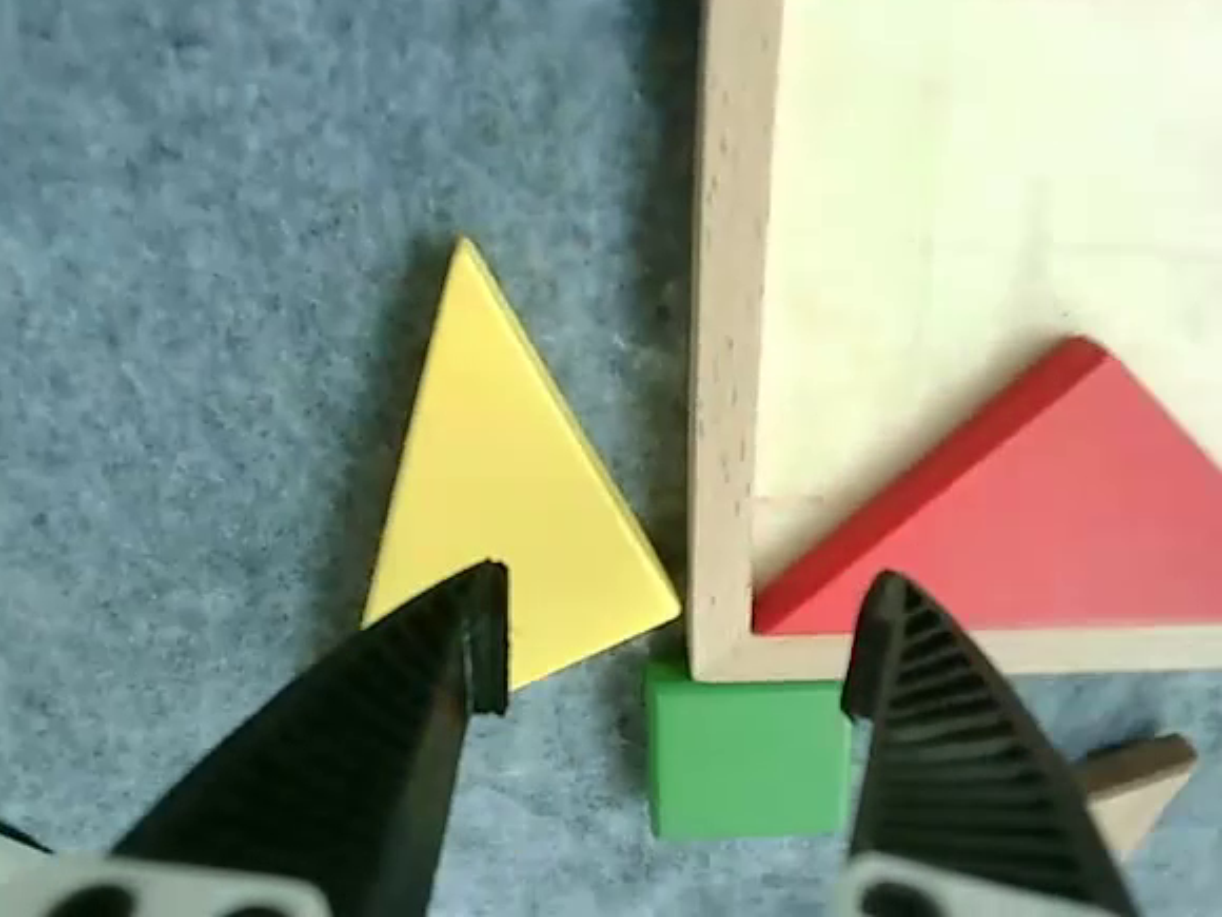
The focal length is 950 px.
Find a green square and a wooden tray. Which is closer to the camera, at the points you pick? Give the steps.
Green square: at (746, 757), depth ≈ 16.4 cm
Wooden tray: at (984, 83), depth ≈ 12.6 cm
Comparison: 12.6 < 16.4
Answer: wooden tray
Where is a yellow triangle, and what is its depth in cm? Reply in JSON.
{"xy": [502, 479], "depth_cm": 14.5}
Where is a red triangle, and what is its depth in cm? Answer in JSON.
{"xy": [1065, 511], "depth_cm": 14.4}
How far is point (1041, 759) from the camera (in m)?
0.09
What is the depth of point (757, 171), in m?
0.13
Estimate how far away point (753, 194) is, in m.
0.13
